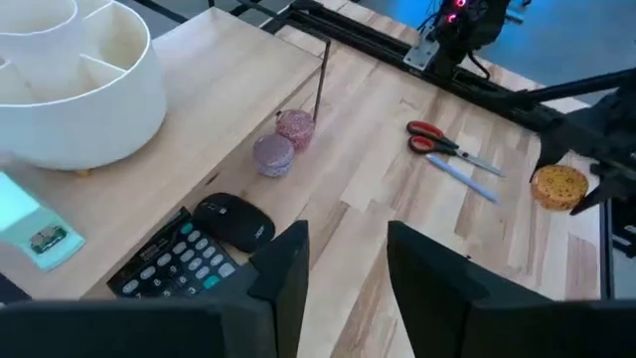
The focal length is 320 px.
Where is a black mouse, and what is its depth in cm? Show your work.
Position in the image: (233, 220)
Endpoints: (225, 241), (245, 201)
Span in pixels = √((245 − 225)² + (241 − 201)²) = 45 px
Physical span ≈ 6.3 cm
Distance = focal length × physical span ÷ span in pixels = 320 × 6.3 ÷ 45 = 44.8 cm
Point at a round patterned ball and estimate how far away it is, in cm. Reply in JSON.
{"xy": [294, 120], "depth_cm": 52.3}
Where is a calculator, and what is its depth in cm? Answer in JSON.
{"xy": [182, 263], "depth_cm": 39.0}
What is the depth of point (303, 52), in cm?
45.5
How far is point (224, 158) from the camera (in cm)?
33.3
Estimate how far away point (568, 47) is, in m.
2.717
